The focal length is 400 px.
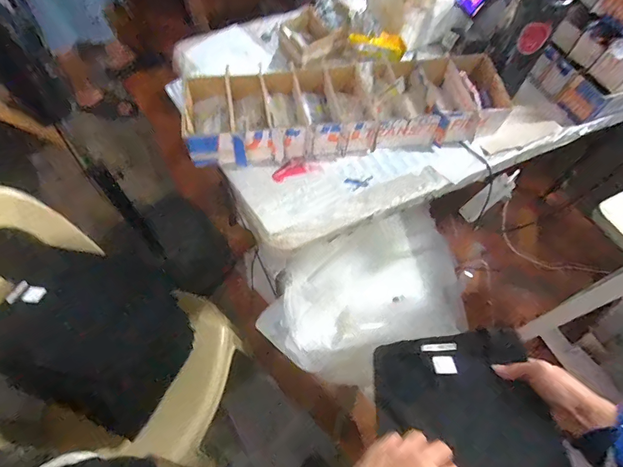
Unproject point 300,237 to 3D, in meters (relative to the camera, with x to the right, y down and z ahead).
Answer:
(-0.020, 0.008, 0.695)

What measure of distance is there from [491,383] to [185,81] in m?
0.741

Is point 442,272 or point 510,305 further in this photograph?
point 510,305

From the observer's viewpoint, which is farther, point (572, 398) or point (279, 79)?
point (279, 79)

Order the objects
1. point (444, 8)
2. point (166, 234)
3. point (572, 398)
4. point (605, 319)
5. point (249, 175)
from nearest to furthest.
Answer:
point (572, 398)
point (249, 175)
point (444, 8)
point (605, 319)
point (166, 234)

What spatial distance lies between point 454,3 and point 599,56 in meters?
0.314

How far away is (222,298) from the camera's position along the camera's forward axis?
1.442 meters

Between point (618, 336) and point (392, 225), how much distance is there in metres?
0.668

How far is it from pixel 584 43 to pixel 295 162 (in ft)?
2.066

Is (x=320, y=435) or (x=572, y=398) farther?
(x=320, y=435)

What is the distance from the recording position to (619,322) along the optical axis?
1.055 metres

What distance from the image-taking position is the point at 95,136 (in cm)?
173.1

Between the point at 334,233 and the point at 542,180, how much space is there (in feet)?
4.069

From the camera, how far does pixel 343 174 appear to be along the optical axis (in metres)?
0.776

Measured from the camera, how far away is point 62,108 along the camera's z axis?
1.624m

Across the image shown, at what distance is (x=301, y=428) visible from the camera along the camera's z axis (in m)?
1.287

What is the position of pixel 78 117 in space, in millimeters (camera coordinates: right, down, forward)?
(-974, -485, 1660)

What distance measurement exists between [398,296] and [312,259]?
303 mm

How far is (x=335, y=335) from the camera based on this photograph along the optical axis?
1087mm

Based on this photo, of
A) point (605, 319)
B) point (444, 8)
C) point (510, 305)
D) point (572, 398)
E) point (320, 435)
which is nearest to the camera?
point (572, 398)

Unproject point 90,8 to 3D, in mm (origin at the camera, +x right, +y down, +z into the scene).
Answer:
(-892, -911, 1603)

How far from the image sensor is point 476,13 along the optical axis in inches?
35.86

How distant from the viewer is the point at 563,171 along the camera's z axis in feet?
4.950
